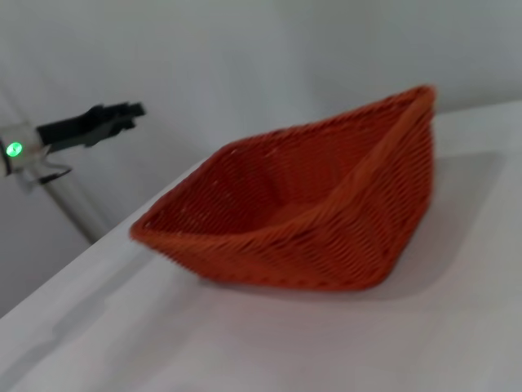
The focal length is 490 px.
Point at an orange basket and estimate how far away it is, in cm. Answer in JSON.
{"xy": [299, 230], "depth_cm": 34.1}
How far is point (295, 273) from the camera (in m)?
0.404
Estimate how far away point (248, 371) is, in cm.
38.6
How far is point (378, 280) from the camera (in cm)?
38.5
